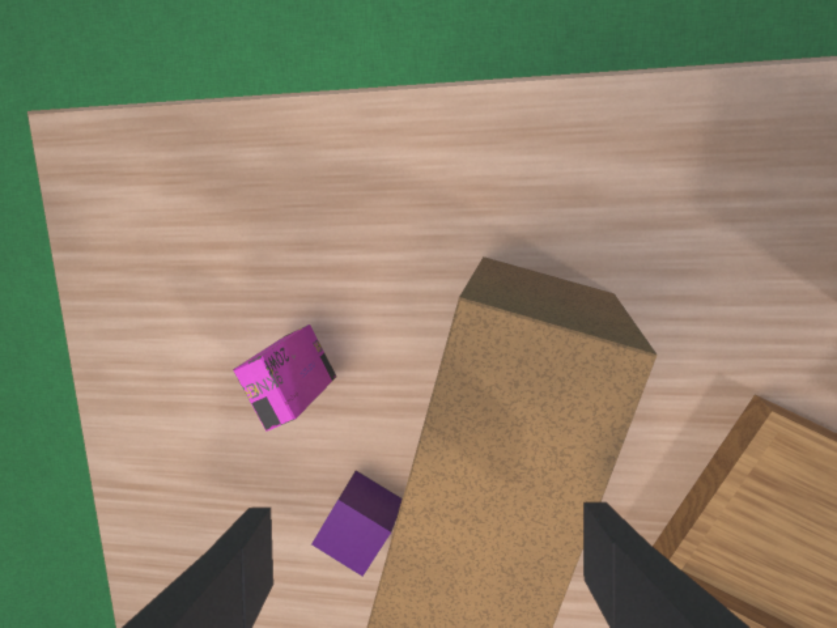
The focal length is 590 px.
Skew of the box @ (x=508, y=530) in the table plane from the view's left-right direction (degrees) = 76
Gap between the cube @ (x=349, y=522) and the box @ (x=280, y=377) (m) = 0.050
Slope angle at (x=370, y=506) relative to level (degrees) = 90
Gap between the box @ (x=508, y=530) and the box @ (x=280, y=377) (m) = 0.055
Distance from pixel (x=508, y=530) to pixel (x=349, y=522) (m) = 0.113
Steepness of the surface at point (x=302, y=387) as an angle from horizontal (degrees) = 90
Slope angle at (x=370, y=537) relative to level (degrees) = 0
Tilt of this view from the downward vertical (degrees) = 17
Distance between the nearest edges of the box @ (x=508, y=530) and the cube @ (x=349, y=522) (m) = 0.005
